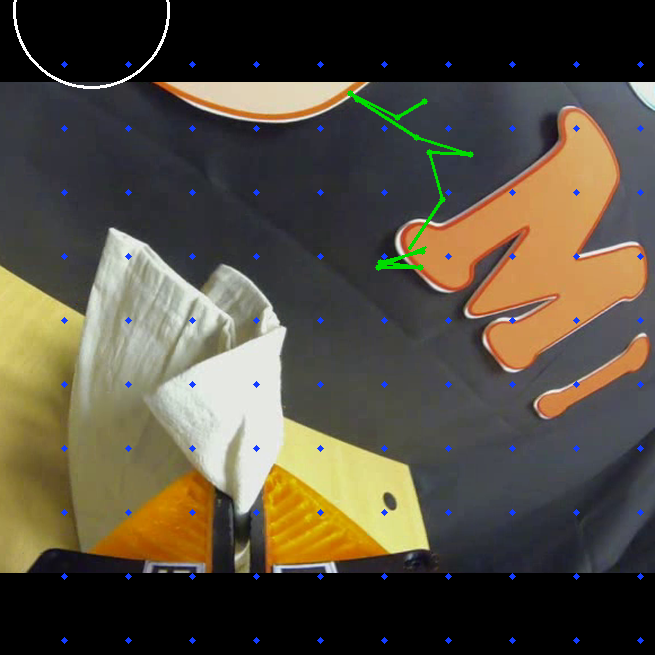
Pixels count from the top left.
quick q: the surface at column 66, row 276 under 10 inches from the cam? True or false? false
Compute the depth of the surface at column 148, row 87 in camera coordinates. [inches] 9.4 inches
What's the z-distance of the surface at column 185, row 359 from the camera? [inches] 6.3 inches
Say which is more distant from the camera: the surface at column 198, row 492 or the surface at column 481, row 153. the surface at column 481, row 153
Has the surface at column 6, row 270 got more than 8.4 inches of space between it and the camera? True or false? true
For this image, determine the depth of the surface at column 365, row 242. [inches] 15.5 inches
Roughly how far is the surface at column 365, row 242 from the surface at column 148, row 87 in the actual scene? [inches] 11.6 inches
